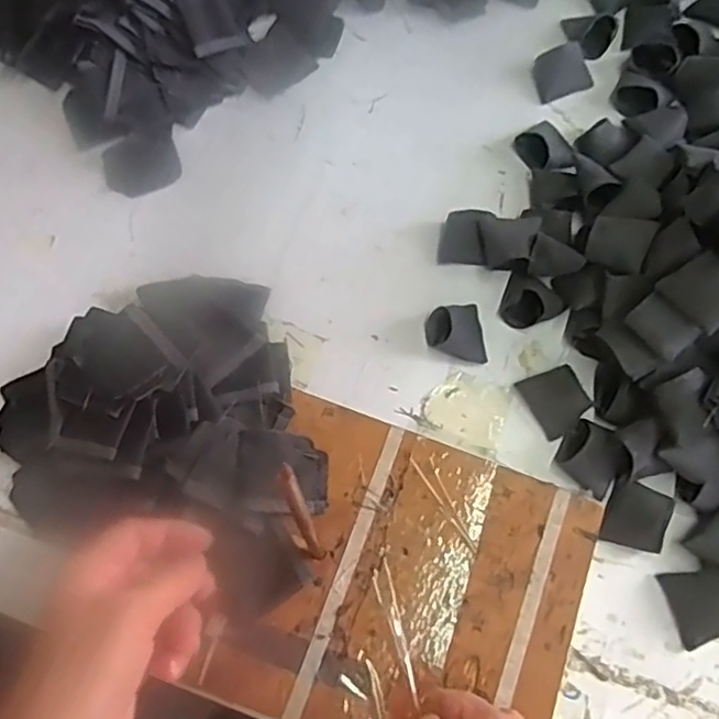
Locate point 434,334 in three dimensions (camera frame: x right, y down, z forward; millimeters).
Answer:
(50, -17, 443)

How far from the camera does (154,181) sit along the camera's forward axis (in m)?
0.489

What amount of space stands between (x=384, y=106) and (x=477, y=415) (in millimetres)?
256

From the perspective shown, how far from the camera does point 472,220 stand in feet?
1.508

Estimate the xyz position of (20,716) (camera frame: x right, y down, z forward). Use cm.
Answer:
(-12.8, 13.5, 25.0)

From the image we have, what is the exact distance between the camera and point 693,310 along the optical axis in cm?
38.3

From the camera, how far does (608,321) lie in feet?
1.374

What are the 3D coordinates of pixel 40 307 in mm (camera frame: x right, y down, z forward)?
(-216, -35, 447)

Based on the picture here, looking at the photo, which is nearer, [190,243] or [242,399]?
[242,399]

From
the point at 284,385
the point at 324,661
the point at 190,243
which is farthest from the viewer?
the point at 190,243

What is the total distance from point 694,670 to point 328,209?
1.241 ft

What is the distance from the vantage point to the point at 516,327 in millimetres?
454

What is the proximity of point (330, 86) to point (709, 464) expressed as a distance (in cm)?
38.4

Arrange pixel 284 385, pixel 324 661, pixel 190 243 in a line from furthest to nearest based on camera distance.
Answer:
pixel 190 243 > pixel 284 385 > pixel 324 661

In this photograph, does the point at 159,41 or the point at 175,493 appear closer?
the point at 175,493

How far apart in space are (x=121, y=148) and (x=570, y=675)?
1.515 feet

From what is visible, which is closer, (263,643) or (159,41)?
(263,643)

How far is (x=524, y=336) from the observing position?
45.4cm

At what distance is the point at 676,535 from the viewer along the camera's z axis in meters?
0.409

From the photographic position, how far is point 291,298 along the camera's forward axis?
0.459 meters

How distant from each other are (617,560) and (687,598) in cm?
4.4

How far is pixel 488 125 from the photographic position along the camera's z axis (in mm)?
512

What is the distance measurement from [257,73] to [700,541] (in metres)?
0.455
